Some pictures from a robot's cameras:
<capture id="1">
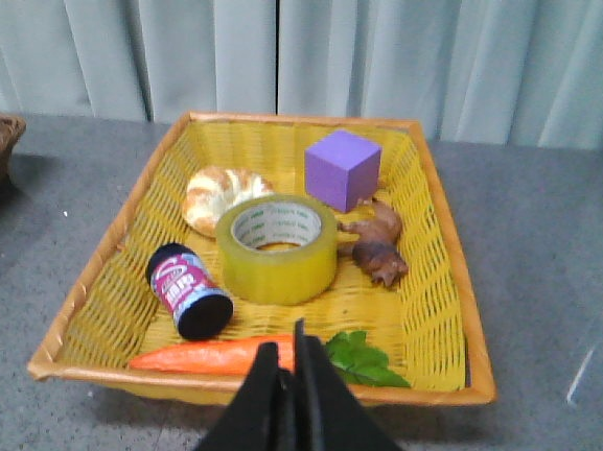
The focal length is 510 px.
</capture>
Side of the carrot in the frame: left.
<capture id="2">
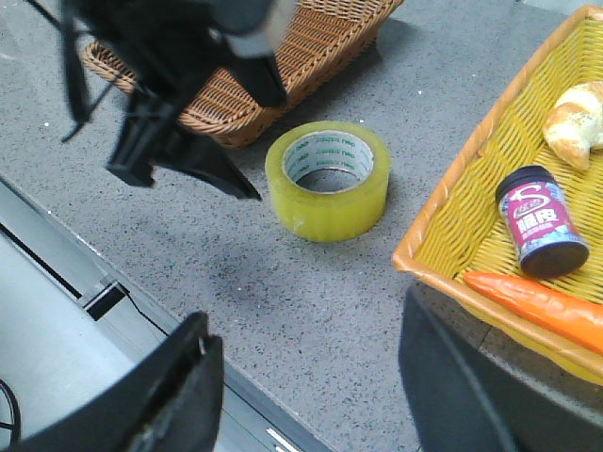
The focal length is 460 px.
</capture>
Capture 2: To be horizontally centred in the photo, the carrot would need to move left.
